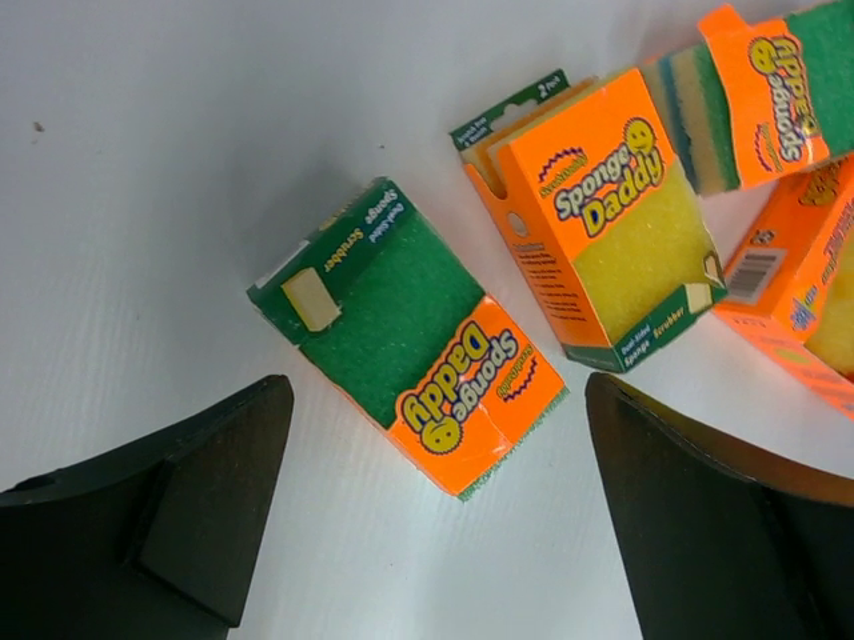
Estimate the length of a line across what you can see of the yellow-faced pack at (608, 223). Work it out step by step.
True span: about 8.4 cm
Opposite edges: (521, 271), (687, 180)
Span in pixels = sqrt((687 - 521)^2 + (271 - 180)^2) = 189 px
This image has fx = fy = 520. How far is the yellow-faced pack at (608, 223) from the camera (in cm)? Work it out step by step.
Depth = focal length * true span / span in pixels = 520 * 8.4 / 189 = 23.1 cm
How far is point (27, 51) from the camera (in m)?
0.20
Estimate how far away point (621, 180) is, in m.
0.22
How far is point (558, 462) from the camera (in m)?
0.28
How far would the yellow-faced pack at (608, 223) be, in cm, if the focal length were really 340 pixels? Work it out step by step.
Depth = focal length * true span / span in pixels = 340 * 8.4 / 189 = 15.1 cm
